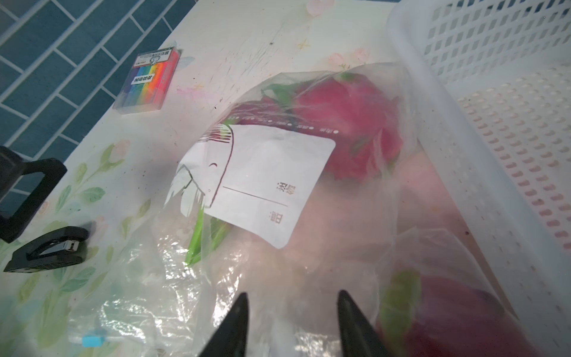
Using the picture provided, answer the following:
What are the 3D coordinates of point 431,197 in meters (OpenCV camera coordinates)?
(0.152, 0.013, 0.213)

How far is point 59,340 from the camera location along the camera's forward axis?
0.828 ft

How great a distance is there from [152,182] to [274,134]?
0.819ft

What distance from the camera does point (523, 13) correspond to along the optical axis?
0.653 feet

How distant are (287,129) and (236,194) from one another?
61 millimetres

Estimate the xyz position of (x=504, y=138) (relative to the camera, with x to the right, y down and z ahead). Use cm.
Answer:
(23.5, -4.7, 21.7)

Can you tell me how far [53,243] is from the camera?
11.06 inches

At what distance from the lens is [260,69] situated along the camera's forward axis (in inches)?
13.65

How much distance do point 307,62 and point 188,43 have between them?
281 mm

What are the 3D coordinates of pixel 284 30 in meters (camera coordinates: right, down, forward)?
(-0.007, -0.267, 0.371)

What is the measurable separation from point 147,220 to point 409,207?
0.34m

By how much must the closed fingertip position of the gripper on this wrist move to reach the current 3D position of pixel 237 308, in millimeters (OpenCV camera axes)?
(-21, -4, -14)

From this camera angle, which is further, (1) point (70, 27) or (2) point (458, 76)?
(1) point (70, 27)

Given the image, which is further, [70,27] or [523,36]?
[70,27]

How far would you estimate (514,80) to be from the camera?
0.776ft

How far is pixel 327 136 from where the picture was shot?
5.91 inches

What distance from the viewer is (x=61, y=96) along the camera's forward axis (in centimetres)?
39.5

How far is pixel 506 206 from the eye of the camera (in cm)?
11.0

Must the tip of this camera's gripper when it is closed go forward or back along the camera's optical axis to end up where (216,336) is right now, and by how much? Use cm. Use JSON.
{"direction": "back", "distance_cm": 2.8}

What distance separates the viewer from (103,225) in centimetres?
30.1

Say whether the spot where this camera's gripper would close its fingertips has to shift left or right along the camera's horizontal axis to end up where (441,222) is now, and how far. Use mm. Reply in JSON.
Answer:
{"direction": "right", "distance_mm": 154}

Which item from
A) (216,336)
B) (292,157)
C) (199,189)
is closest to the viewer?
(216,336)

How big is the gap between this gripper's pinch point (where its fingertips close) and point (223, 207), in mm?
88

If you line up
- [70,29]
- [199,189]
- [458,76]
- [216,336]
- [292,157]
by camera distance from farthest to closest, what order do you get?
[70,29], [458,76], [199,189], [292,157], [216,336]

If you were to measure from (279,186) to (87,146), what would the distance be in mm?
443

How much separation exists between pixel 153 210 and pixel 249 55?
0.966 ft

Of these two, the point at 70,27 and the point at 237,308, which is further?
the point at 70,27
